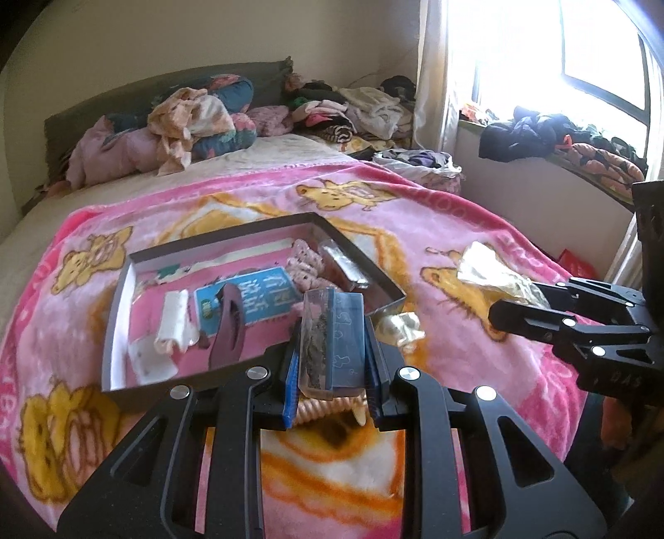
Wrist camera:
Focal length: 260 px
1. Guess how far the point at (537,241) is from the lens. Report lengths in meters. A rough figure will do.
Approximately 1.18 m.
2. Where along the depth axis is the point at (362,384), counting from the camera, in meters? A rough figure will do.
Depth: 0.08 m.
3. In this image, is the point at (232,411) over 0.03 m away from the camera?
Yes
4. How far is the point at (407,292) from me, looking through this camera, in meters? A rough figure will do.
About 0.30 m from the camera.
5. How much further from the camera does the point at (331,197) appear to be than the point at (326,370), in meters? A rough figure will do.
0.47 m farther.
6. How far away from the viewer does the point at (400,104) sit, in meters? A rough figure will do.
Its depth is about 1.67 m.
